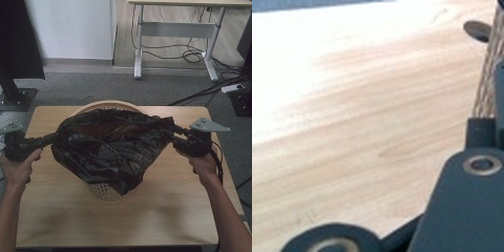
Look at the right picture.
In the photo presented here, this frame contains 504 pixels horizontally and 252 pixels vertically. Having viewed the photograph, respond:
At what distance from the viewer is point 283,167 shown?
370 mm

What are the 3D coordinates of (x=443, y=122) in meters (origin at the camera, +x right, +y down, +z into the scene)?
(0.061, -0.003, 0.435)

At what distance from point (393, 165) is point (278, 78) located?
0.434 ft

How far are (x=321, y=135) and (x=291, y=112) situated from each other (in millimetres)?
34

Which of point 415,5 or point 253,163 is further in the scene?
point 415,5

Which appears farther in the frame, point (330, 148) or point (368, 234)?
point (330, 148)

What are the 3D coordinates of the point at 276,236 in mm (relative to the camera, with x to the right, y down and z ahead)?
(-62, 71, 330)

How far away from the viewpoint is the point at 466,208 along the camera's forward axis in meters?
0.07

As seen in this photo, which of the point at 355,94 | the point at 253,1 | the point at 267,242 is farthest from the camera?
the point at 253,1

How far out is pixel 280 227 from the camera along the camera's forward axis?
1.097 feet

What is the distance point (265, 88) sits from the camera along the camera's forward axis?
1.400 feet

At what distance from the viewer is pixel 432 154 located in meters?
0.40

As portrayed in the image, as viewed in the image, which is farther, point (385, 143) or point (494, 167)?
point (385, 143)

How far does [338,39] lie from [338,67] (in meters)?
0.05

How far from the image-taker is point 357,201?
35.7 centimetres

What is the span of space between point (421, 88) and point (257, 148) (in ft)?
0.54

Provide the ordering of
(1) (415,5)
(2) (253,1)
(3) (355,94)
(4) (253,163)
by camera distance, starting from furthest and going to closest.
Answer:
(2) (253,1) → (1) (415,5) → (3) (355,94) → (4) (253,163)

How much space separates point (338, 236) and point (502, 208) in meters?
0.02

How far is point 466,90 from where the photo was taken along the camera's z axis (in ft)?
1.57

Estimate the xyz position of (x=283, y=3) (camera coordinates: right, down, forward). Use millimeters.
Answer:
(-300, -408, 1654)

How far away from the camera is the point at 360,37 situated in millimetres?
508

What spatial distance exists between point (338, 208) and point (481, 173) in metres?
0.28

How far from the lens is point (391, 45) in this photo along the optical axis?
1.663 ft
